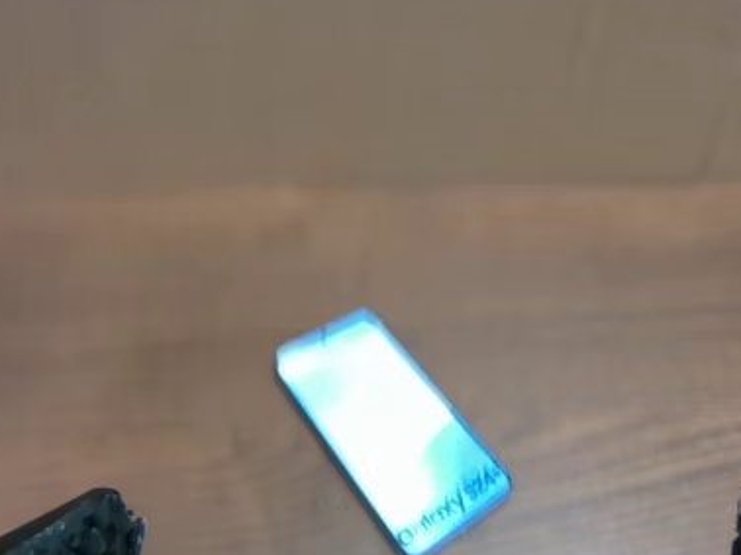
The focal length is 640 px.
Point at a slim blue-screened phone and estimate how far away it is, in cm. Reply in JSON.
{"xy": [426, 473], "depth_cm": 36.5}
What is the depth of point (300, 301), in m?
0.462
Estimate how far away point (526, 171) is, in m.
0.581
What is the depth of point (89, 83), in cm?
48.2
